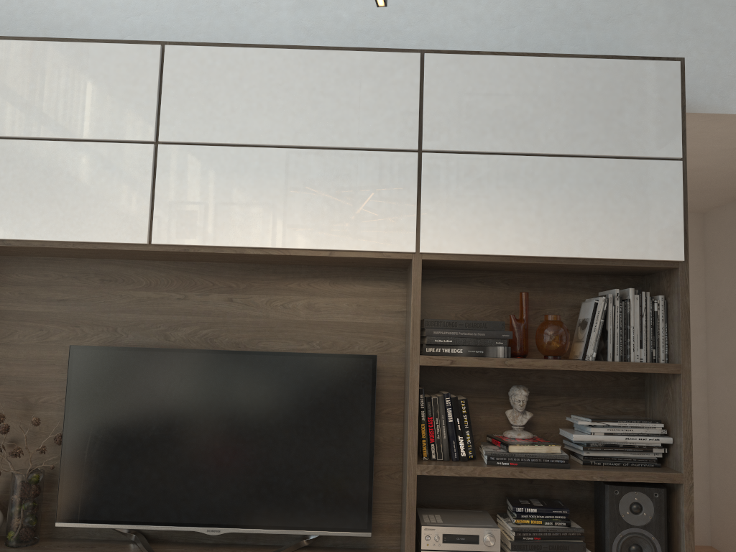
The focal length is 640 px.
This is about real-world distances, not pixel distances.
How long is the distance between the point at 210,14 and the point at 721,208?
3.70 meters

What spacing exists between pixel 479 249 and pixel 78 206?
1508mm

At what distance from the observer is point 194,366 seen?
252 cm

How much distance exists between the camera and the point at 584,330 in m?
2.50

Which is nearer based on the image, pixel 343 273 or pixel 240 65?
pixel 240 65

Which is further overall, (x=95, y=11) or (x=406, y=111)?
(x=95, y=11)

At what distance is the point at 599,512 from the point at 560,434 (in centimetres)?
32

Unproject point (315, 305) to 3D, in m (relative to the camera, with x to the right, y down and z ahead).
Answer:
(-0.22, 0.13, 2.68)

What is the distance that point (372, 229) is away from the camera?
7.81ft

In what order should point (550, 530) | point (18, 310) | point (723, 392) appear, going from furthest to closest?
point (723, 392) > point (18, 310) > point (550, 530)

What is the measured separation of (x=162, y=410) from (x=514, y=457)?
4.46 ft

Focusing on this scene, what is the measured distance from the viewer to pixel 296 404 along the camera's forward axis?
8.22 feet

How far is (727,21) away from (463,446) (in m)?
2.20

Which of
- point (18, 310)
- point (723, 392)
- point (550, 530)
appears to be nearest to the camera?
point (550, 530)

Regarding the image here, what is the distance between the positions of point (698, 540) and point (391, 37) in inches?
160

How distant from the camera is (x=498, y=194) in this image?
2.39 meters

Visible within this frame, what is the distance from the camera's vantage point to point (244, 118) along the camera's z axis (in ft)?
7.95

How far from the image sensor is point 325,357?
2.52 m

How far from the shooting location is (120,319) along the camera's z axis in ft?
8.77

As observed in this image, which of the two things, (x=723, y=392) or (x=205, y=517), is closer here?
(x=205, y=517)

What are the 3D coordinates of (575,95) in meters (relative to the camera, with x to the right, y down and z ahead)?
(0.79, -0.69, 2.43)

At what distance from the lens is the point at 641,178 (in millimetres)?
2402

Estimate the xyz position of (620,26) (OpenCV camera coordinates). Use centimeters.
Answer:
(112, -110, 283)
